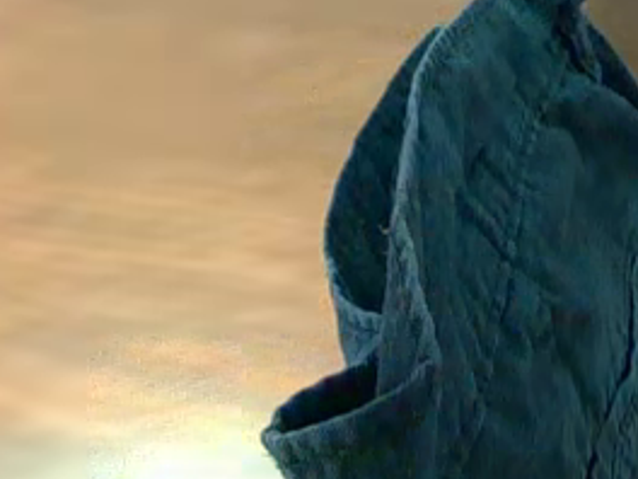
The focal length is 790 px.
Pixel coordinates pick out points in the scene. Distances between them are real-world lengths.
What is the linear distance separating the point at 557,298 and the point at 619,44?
4.45 inches

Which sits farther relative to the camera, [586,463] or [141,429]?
[141,429]

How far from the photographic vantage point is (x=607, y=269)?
319 millimetres

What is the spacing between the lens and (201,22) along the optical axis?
1.182 feet

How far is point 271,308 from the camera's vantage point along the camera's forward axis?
34.2 centimetres

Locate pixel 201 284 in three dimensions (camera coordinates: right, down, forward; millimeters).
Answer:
(-50, 20, 348)

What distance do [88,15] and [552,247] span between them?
0.751 feet

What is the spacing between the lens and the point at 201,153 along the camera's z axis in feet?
1.161

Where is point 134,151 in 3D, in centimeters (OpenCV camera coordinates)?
(-8.0, -3.8, 35.9)

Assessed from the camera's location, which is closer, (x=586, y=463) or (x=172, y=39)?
(x=586, y=463)

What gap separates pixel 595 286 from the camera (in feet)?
1.045

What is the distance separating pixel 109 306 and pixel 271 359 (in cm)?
7.6

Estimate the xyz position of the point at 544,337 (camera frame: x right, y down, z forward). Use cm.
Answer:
(9.4, 4.0, 31.5)

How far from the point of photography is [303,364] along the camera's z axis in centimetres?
33.8

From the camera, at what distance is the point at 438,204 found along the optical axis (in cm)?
31.5

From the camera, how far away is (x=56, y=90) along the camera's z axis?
36.7 centimetres

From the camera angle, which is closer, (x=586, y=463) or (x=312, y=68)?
(x=586, y=463)

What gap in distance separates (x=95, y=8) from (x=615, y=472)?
11.88 inches

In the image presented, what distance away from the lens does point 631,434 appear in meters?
0.307

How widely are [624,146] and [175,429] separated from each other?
0.228 meters

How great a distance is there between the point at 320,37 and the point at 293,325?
0.126m
